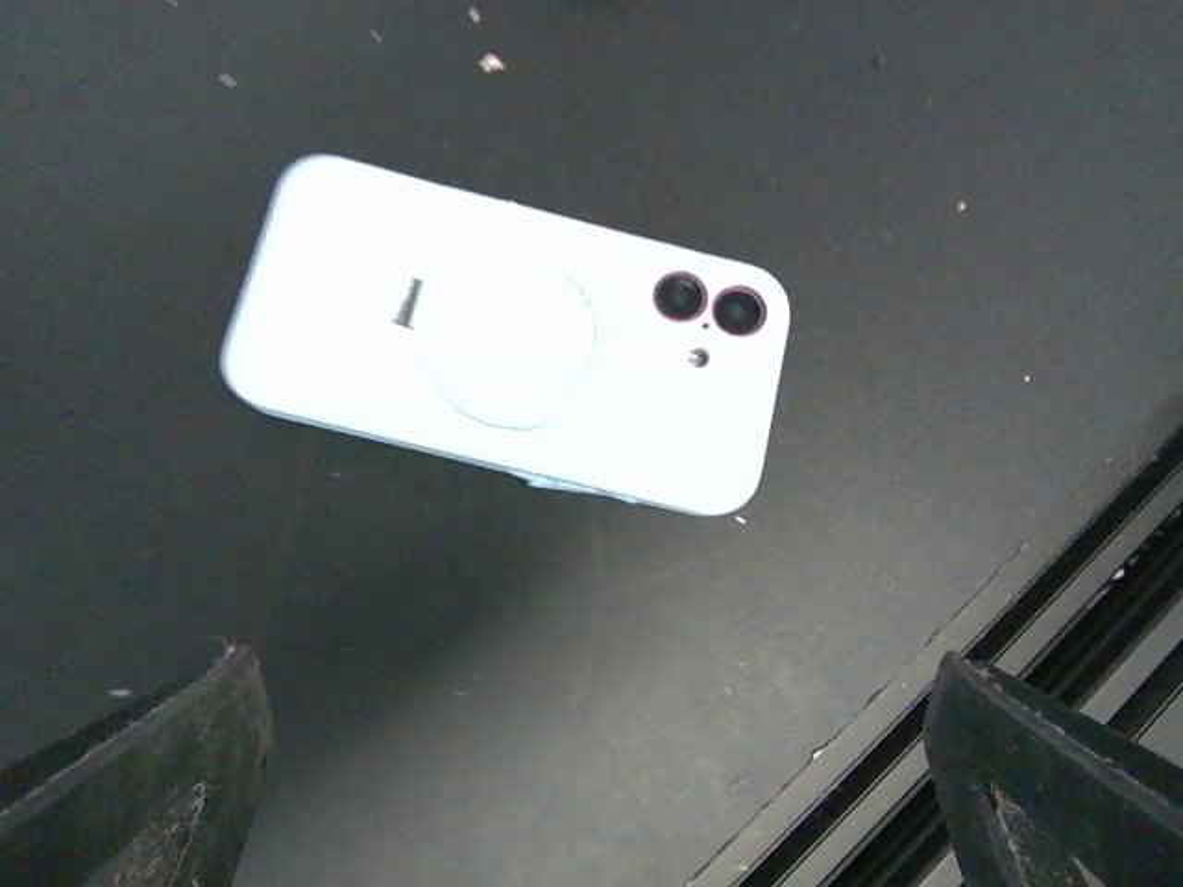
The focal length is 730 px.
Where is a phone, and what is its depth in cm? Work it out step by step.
Location: (540, 346)
Opposite edges: (251, 271), (772, 409)
Span in pixels = √((772 − 251)² + (409 − 271)²) = 539 px
True span ≈ 15.1 cm
Distance from the camera = focal length × true span / span in pixels = 730 × 15.1 / 539 = 20.5 cm
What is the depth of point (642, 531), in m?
0.209
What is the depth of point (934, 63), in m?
0.246
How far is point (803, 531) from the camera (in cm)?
21.4
